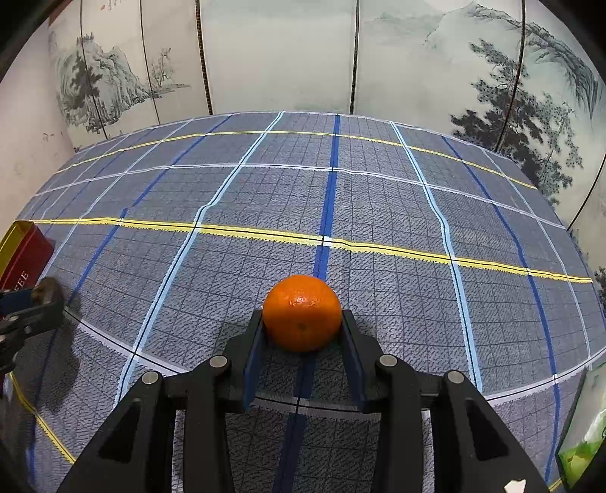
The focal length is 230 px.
- camera range to the spot at pixel [150, 309]: 5.1 inches
- the spot at pixel [379, 382] depth (from camera): 2.7 inches
- the spot at pixel [353, 349] camera distance: 3.4 inches
- measured distance the spot at pixel [379, 382] to the spot at pixel [348, 355]: 0.8 inches
- real distance the spot at pixel [353, 349] to the spot at pixel [380, 415]: 1.8 inches
- d(the spot at pixel [349, 248], the spot at pixel [451, 305]): 3.2 inches
